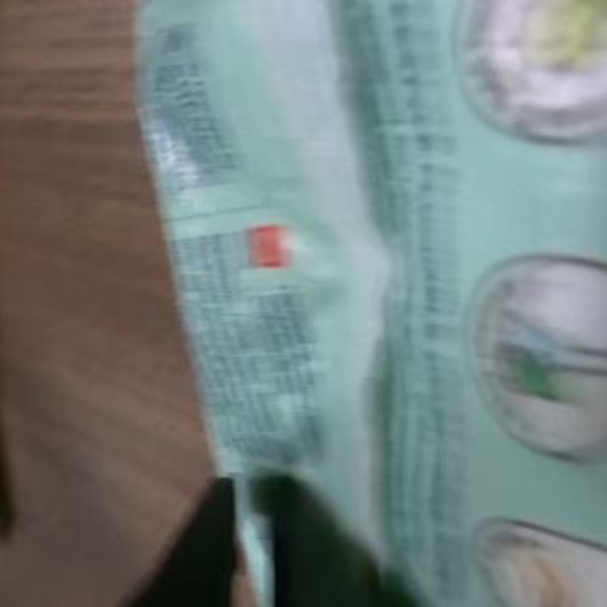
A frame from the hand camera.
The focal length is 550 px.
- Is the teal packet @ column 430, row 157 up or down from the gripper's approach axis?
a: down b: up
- b
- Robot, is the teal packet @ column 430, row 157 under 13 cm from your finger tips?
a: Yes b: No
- a
